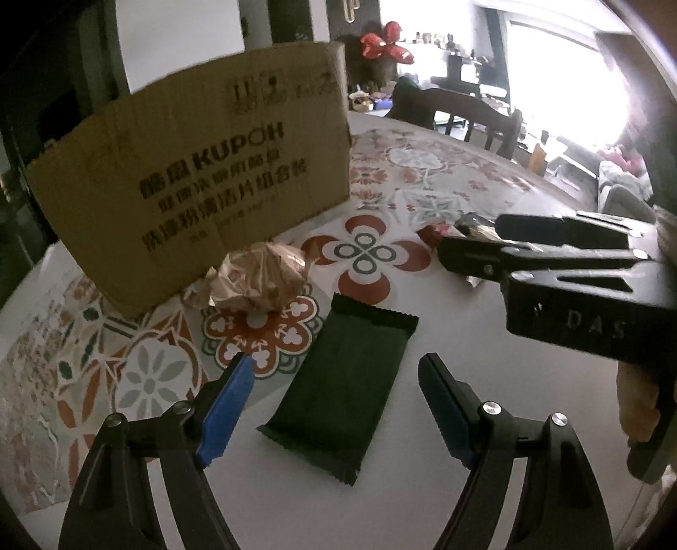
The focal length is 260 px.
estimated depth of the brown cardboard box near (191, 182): 136 mm.
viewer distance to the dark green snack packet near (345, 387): 118 mm.
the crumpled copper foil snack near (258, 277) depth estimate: 140 mm.
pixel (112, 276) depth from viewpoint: 131 mm.
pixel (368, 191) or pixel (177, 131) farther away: Pixel (368, 191).
